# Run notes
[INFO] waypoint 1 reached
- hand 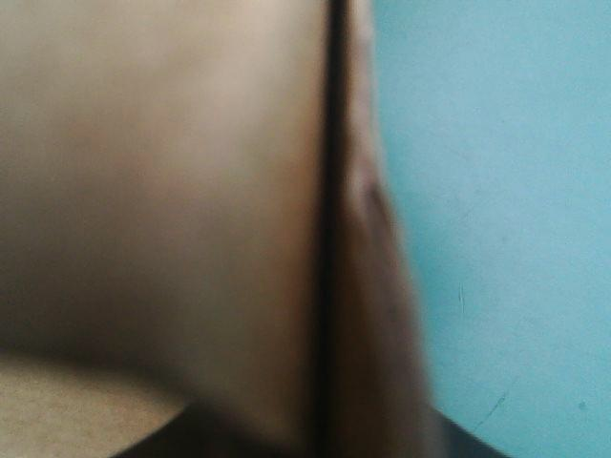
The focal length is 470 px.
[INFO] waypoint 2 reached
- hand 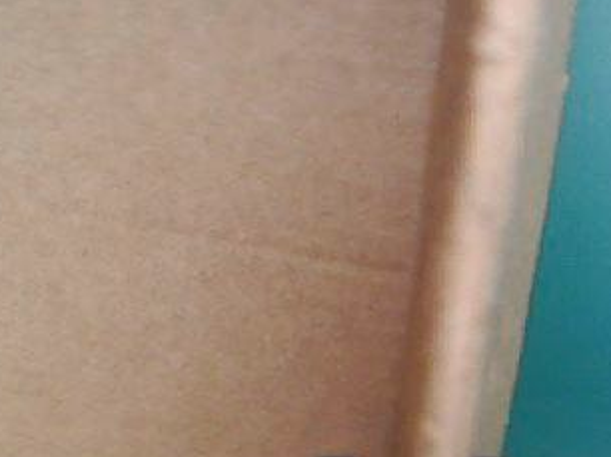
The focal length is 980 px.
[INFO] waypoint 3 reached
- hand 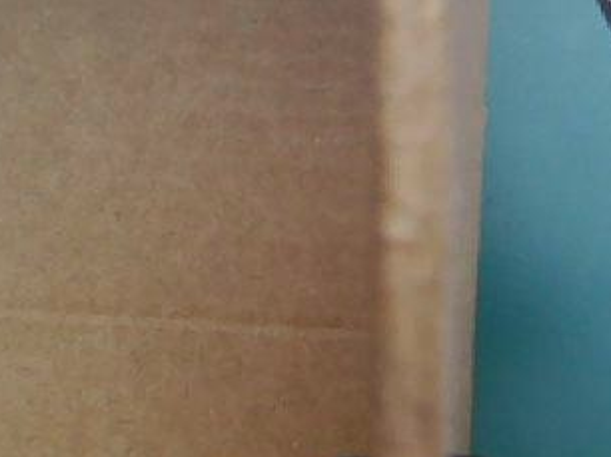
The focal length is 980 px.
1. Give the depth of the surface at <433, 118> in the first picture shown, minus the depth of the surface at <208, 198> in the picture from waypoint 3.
87 millimetres
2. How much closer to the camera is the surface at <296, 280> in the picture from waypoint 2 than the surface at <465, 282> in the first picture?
78 millimetres
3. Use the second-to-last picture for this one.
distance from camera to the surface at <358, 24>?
about 168 millimetres
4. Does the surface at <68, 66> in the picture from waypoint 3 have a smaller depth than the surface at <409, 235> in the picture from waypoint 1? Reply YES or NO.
YES
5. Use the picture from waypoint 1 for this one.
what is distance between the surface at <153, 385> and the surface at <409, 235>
about 155 millimetres
